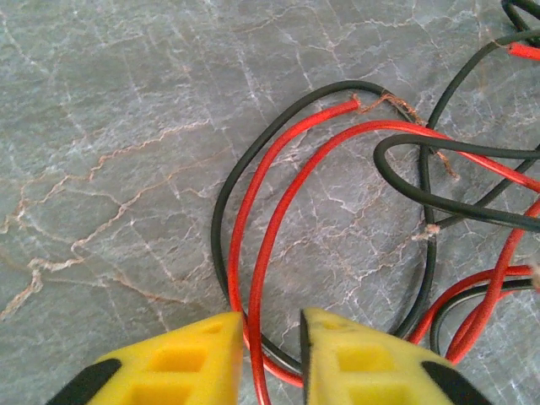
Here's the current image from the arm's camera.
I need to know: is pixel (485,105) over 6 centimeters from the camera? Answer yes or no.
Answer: Yes.
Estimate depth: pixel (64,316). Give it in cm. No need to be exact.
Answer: Approximately 10 centimeters.
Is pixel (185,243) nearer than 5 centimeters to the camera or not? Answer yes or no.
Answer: No.
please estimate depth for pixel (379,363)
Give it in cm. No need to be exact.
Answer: Approximately 7 centimeters.
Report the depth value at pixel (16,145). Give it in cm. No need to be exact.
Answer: Approximately 10 centimeters.
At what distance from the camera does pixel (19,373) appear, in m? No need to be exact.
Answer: Approximately 0.10 meters.
